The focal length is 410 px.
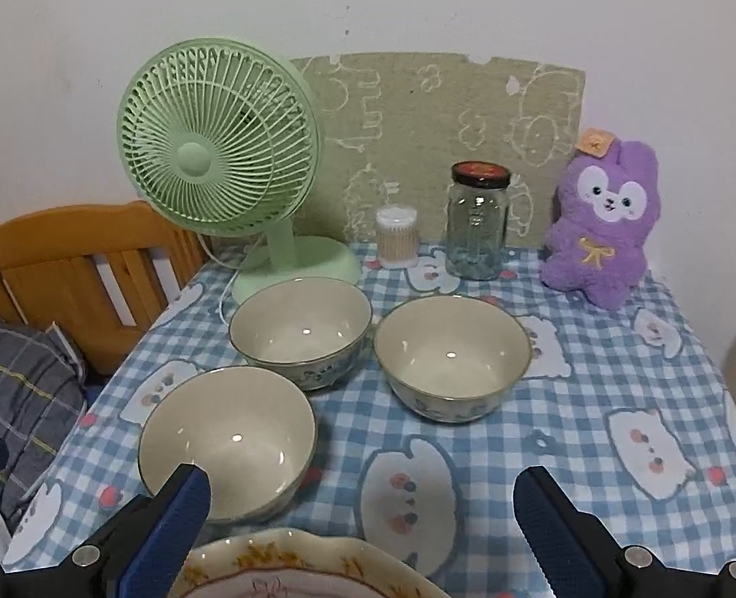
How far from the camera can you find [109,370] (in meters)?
0.866

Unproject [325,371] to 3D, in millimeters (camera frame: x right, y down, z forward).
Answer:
(-34, 57, 323)

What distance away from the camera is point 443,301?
36.7 centimetres

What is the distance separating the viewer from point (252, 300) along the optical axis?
1.257 feet

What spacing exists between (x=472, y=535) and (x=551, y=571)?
19.8 centimetres

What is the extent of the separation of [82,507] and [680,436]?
56.2cm

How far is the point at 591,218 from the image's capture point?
0.434 metres

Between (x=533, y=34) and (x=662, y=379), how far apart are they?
43.3cm

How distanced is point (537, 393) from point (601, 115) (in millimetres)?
381

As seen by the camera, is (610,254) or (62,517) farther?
(610,254)

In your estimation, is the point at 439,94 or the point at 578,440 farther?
the point at 439,94

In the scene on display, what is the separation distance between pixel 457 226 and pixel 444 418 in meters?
0.253

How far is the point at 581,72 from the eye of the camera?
0.418 metres

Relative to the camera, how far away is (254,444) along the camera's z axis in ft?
0.938

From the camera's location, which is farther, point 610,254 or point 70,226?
point 70,226

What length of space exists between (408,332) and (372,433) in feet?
0.302

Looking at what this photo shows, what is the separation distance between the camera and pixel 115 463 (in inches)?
11.95

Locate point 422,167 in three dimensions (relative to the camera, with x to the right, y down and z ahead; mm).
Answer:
(74, -182, 539)

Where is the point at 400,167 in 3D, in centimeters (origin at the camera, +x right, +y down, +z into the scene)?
(4.5, -18.3, 54.3)

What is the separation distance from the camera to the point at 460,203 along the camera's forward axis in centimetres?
46.1

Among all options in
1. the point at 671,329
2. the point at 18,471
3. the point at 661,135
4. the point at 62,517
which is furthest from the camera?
the point at 18,471

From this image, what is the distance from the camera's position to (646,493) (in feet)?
0.819

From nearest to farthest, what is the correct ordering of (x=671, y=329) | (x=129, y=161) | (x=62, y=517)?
(x=62, y=517) < (x=129, y=161) < (x=671, y=329)
